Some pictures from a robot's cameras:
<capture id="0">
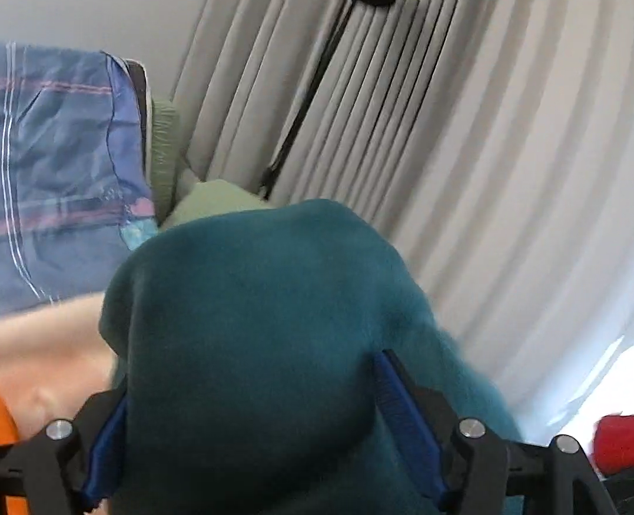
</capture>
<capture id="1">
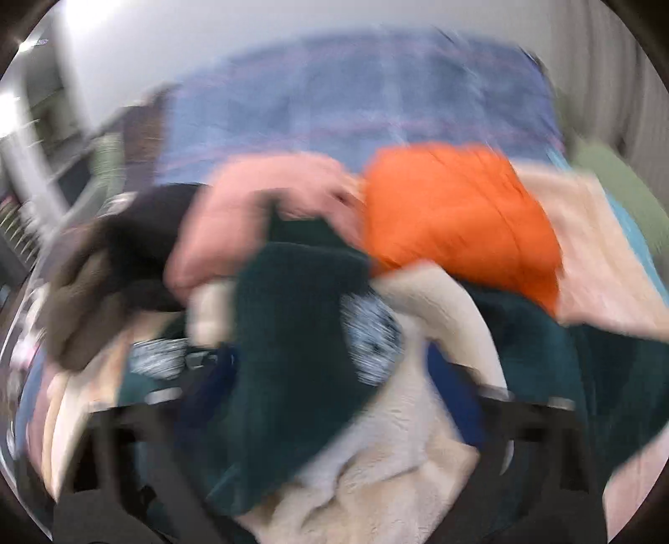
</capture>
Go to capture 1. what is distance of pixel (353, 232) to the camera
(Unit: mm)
The camera sees pixel (353, 232) at a depth of 255 mm.

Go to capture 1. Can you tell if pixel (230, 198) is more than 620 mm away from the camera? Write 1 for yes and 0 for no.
0

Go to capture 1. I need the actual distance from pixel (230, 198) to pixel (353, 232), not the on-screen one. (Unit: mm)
The distance from pixel (230, 198) to pixel (353, 232) is 140 mm.

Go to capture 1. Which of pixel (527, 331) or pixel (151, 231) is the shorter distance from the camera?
The nearer to the camera, of pixel (527, 331) and pixel (151, 231), is pixel (527, 331).

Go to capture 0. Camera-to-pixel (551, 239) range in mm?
The distance between the lens and pixel (551, 239) is 740 mm.

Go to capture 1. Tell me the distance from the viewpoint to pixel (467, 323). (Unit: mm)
Pixel (467, 323) sits 166 mm from the camera.

